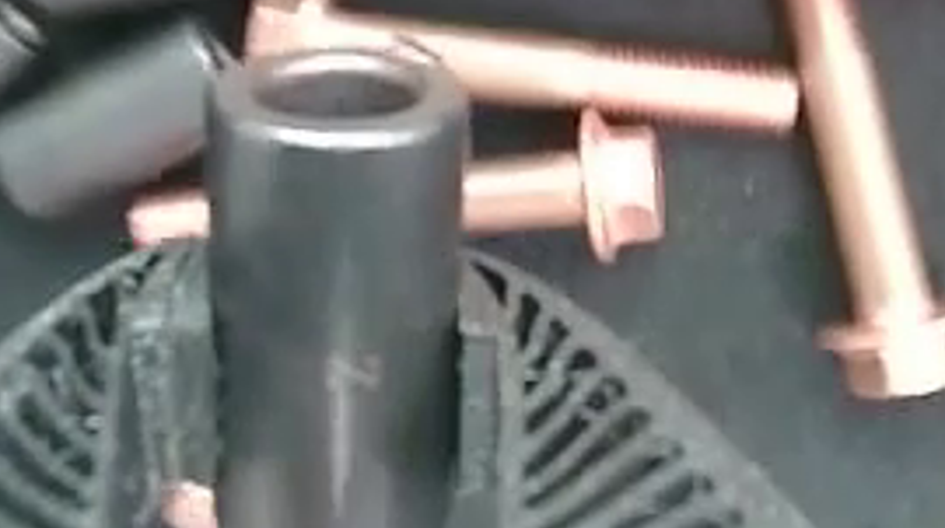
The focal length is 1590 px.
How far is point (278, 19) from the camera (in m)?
0.231
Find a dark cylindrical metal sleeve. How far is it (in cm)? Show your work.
Position in the image: (334, 148)
Endpoints: (215, 314), (456, 314)
Size in the image = 456 − 215 = 241 px
Actual size ≈ 1.8 cm
Distance from the camera = focal length × actual size ÷ size in the image = 1590 × 1.8 ÷ 241 = 11.9 cm
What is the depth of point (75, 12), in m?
0.248
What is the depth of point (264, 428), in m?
0.120
